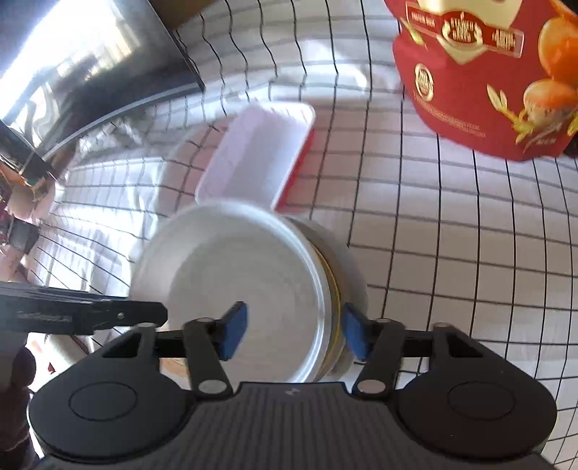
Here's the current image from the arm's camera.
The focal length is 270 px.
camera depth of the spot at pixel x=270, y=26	0.294 m
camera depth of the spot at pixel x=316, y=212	0.310 m
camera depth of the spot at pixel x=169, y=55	0.263 m
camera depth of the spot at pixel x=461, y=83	0.193 m
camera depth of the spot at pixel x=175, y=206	0.355 m
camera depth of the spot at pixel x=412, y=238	0.267 m
